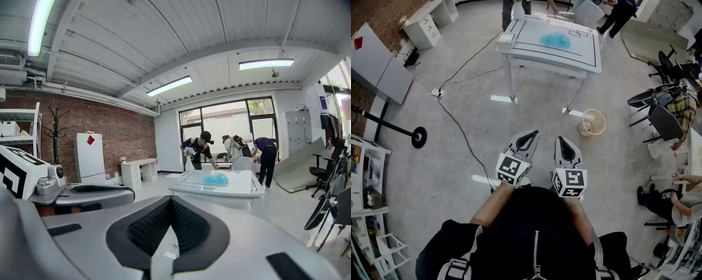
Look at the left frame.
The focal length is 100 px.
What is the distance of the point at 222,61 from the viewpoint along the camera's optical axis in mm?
1903

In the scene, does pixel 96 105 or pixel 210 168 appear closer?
pixel 96 105

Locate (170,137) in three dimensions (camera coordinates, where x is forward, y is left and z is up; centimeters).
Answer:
(421.4, 18.2, 11.4)

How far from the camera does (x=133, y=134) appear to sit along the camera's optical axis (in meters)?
3.46

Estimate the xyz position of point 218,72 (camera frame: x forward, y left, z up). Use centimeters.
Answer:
(231.0, -110.8, 175.5)

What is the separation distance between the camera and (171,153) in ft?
13.73

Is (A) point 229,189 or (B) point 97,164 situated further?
(B) point 97,164

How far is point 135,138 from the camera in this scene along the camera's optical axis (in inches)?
139.92

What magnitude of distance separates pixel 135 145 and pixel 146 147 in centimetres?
50.6

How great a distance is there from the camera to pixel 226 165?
3.15 m

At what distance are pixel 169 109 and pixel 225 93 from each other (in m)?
2.26

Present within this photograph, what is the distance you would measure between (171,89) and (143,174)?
3048 millimetres

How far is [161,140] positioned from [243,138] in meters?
3.16

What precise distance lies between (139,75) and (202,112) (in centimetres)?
265.8

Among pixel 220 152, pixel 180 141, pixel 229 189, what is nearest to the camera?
pixel 229 189

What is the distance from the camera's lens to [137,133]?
3.65 m

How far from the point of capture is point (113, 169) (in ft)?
8.67

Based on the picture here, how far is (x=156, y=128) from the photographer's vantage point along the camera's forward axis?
4552 mm

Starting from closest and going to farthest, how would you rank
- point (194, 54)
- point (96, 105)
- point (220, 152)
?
point (194, 54)
point (96, 105)
point (220, 152)

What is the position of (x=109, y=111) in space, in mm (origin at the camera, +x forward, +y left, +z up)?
(2708, 1985, 900)

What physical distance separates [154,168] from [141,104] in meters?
2.59

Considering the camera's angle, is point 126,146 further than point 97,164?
Yes

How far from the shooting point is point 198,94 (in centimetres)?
356.9
